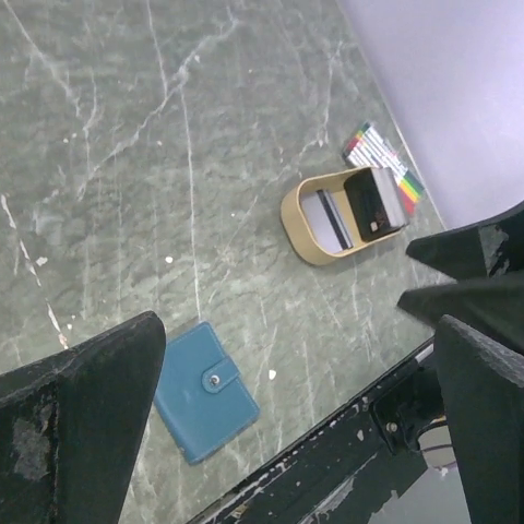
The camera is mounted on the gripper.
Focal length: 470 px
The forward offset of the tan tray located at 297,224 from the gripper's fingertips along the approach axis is 30.5cm.
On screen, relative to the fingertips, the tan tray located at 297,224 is higher.
